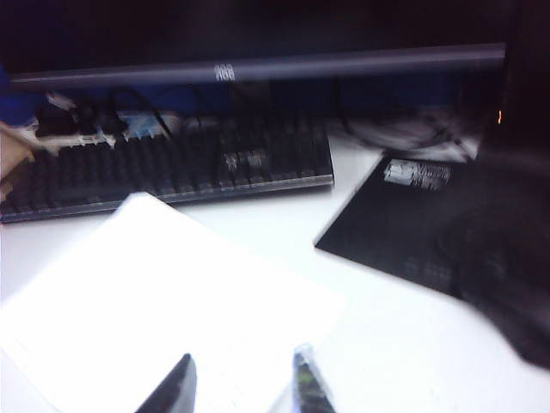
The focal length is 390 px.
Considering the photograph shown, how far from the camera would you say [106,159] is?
20.87 inches

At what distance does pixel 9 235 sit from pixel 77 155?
0.439ft

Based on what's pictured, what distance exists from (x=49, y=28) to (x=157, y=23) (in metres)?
0.130

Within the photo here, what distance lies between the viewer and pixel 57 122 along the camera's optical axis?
606 millimetres

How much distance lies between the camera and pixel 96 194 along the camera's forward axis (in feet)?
1.595

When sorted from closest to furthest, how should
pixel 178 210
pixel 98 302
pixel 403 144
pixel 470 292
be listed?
pixel 470 292 → pixel 98 302 → pixel 178 210 → pixel 403 144

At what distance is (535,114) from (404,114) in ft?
0.617

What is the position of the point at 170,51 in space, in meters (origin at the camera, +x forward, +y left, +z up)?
(0.456, 0.127, 0.179)

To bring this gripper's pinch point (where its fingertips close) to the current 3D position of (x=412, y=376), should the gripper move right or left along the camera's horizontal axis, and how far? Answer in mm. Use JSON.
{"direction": "right", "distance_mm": 107}

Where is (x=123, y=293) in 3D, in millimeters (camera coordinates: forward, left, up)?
(390, 156, -88)

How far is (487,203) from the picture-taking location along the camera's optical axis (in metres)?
0.427

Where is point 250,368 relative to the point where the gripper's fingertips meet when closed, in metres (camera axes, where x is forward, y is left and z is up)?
(0.215, 0.014, -0.092)

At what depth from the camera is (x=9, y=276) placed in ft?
1.411

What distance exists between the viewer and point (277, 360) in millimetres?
314

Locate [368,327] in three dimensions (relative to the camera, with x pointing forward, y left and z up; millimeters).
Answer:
(328, -74, -102)

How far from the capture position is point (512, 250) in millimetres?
369

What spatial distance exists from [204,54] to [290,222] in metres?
0.219

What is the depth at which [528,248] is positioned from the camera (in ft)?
1.216

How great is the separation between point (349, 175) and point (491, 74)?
25.2cm

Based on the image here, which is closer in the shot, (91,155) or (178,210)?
(178,210)

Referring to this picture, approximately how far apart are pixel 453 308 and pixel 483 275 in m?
0.037

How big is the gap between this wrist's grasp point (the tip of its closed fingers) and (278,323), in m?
0.254

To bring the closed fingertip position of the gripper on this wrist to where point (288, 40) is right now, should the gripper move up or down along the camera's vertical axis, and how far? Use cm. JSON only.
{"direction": "up", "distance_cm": 21.9}

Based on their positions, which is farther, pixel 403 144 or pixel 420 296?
pixel 403 144

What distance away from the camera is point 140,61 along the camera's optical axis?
468 millimetres

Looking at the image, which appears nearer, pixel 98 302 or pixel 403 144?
pixel 98 302

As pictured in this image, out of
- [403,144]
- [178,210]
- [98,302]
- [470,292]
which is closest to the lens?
[470,292]
